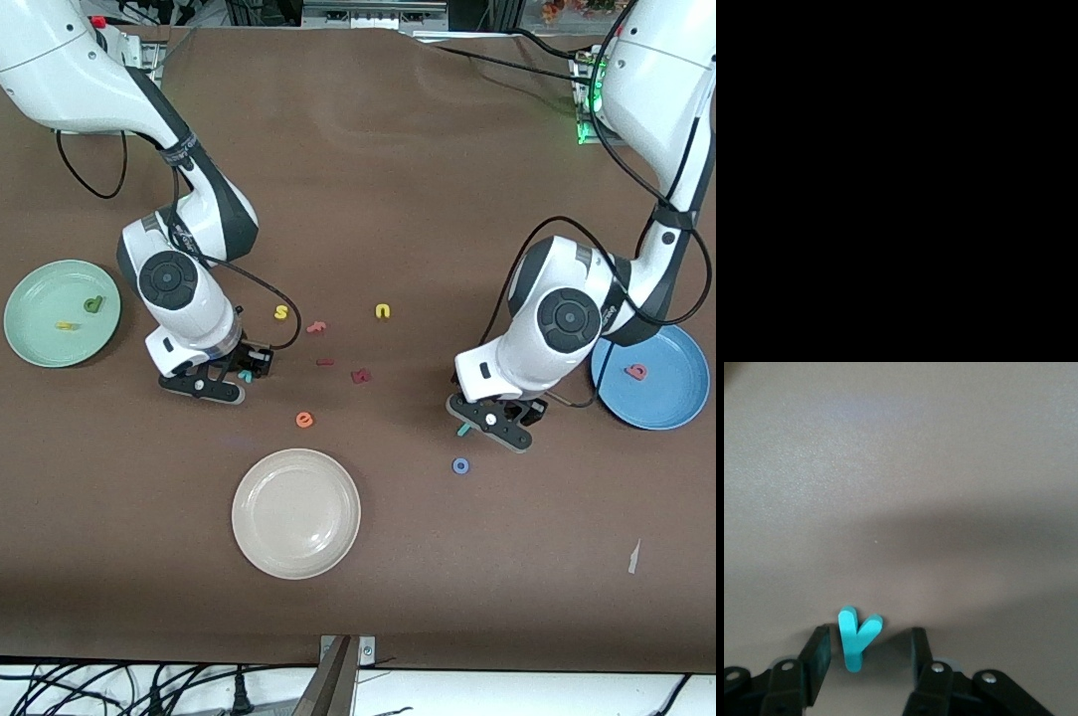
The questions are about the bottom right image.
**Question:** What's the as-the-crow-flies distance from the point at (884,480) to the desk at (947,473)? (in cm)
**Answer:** 3.2 centimetres

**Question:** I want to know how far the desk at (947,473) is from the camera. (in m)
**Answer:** 0.144 metres

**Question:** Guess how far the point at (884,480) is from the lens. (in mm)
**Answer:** 145 millimetres

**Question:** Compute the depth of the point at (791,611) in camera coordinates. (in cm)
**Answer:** 15.6 centimetres

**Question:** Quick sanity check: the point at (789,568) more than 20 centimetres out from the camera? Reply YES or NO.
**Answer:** NO

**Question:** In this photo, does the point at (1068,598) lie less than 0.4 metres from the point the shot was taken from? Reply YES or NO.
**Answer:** YES

